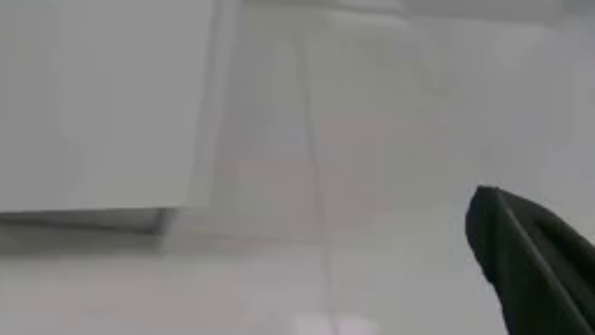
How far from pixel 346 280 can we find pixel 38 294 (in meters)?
0.349

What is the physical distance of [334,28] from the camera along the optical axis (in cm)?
121.2

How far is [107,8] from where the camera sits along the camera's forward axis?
0.633 metres

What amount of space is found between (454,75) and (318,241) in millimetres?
388

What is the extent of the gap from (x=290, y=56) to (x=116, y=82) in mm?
489

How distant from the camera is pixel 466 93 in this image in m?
1.156

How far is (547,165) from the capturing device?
1.083 m

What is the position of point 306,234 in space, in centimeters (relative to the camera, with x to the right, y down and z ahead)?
(0.9, 8.1, 92.8)

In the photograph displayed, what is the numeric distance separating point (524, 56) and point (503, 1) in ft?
0.402

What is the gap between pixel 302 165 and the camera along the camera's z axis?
1.005m

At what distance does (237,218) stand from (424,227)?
22.6cm

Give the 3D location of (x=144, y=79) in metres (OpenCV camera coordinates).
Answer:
(-0.140, -0.081, 0.693)

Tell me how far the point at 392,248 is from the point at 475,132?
0.251 metres

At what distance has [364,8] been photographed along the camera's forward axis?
1256 millimetres

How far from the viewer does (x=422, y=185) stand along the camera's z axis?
1.016 meters

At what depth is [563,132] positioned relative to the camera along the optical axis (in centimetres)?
113.2

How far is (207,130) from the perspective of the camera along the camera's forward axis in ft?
2.552

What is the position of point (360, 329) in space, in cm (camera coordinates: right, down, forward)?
(6.6, 17.8, 85.0)
